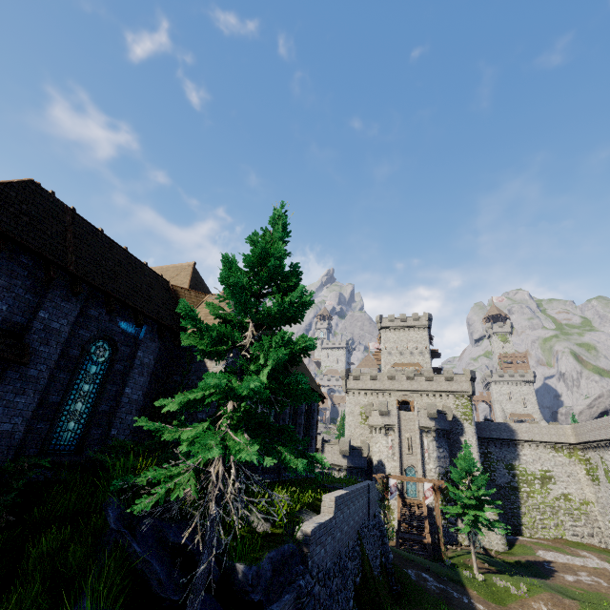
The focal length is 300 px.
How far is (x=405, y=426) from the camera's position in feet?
150

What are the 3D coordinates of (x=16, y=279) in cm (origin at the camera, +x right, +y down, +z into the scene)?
(-835, -73, 884)

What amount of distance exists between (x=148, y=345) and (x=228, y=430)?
8.33 meters

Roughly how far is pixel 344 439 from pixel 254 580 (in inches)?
1551

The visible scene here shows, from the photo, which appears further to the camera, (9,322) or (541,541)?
(541,541)

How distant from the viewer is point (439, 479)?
41.9 metres

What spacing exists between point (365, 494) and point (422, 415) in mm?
29907

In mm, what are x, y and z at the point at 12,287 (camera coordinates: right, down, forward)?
(-8373, -505, 8742)

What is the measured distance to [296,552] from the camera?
336 inches

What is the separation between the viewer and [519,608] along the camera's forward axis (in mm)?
22312

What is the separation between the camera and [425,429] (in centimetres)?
4444

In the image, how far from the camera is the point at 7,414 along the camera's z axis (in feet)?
27.2

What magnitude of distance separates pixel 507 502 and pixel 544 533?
5.09 meters

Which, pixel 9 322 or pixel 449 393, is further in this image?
pixel 449 393

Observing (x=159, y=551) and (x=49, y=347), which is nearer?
(x=159, y=551)

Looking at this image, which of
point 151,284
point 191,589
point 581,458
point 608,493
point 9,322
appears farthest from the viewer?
point 581,458

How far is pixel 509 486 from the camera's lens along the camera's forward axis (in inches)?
1891

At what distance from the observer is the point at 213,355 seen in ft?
27.2

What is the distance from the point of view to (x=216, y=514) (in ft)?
18.8

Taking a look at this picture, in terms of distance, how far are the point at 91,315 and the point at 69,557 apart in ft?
24.3

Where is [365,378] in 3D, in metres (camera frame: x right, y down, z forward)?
(10.65, 12.99, 53.66)

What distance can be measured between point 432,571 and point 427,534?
6633 millimetres

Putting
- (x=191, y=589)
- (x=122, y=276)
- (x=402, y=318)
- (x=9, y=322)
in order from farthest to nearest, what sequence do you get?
1. (x=402, y=318)
2. (x=122, y=276)
3. (x=9, y=322)
4. (x=191, y=589)
